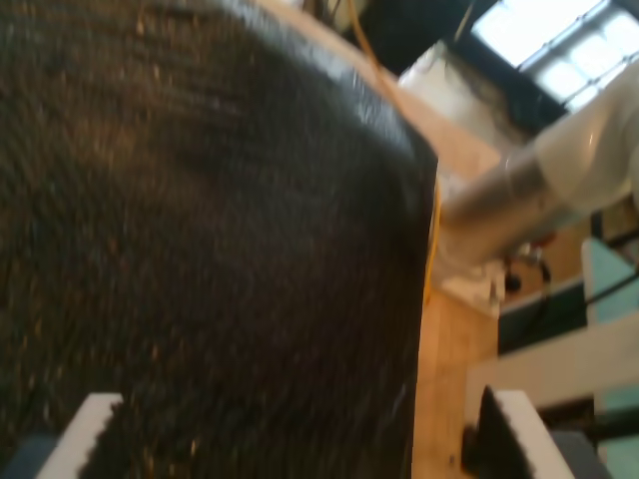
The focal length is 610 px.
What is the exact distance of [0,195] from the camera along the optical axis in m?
0.351

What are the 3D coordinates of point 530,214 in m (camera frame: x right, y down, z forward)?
(0.208, -0.030, 0.606)

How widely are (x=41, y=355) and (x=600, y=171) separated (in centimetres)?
47.1

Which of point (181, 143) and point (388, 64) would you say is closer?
point (181, 143)

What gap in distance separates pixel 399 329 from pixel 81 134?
271mm

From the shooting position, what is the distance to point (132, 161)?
0.414m

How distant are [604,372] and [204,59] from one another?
0.402 metres

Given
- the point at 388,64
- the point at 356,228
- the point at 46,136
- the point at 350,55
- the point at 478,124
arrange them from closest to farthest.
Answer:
the point at 46,136, the point at 356,228, the point at 350,55, the point at 388,64, the point at 478,124

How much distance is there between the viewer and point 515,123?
2.610 m

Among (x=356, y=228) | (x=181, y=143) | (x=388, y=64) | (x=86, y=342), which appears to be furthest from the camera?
(x=388, y=64)

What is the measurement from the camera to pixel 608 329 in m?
0.488

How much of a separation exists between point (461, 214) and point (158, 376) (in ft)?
1.347

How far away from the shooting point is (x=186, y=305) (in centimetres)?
38.2

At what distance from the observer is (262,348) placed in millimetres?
398

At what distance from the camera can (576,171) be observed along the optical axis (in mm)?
556

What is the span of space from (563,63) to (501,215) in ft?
7.650

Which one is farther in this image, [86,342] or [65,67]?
[65,67]

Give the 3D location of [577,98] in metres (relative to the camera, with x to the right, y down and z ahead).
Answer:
(1.155, -0.655, 2.762)

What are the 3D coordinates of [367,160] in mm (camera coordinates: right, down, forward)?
(43, -77, 559)

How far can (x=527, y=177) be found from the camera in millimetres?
592

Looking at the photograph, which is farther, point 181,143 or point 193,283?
point 181,143

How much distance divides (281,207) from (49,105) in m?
0.173

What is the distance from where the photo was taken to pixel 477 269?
0.701 metres
